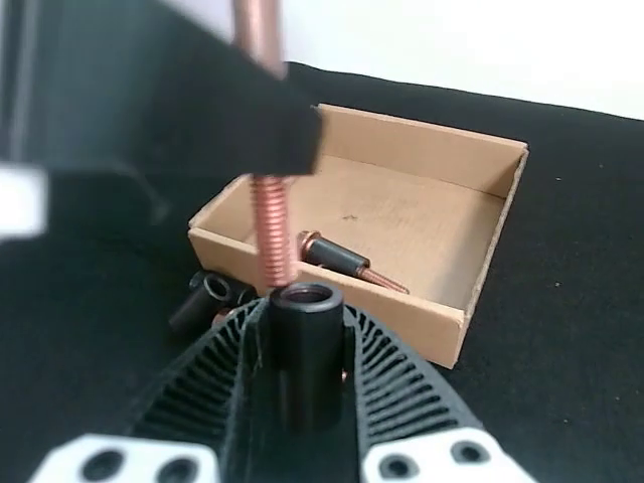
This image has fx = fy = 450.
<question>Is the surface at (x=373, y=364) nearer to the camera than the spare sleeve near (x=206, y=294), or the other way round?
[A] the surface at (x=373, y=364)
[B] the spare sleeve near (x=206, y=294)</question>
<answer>A</answer>
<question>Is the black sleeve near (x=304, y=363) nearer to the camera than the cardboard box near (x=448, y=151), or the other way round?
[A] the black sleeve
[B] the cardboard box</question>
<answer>A</answer>
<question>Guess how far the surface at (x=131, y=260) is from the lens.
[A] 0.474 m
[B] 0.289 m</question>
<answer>B</answer>
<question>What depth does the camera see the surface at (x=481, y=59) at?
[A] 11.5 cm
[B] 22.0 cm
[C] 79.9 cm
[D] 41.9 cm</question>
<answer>D</answer>
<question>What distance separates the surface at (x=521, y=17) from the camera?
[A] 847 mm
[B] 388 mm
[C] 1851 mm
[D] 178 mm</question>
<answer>B</answer>
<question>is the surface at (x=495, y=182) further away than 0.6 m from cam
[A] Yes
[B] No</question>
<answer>B</answer>
